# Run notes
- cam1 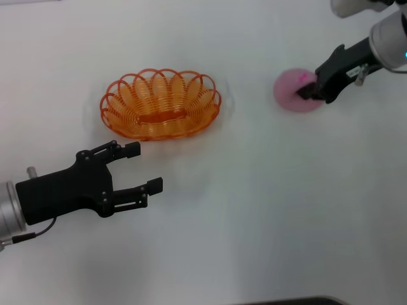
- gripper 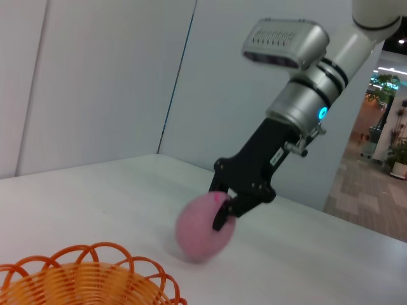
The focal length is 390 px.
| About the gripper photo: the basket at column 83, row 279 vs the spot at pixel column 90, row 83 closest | basket at column 83, row 279 |
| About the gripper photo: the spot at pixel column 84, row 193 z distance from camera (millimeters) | 544 |
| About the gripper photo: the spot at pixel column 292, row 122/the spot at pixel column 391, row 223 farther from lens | spot at pixel column 391, row 223 |
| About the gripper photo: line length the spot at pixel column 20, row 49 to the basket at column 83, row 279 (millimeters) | 316 |
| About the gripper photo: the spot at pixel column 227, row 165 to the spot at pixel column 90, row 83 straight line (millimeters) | 310 |
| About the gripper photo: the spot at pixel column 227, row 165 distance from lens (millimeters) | 420 |
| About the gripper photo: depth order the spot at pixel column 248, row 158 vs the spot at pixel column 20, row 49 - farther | spot at pixel column 20, row 49 |
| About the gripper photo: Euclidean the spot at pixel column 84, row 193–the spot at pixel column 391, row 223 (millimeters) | 3041 |
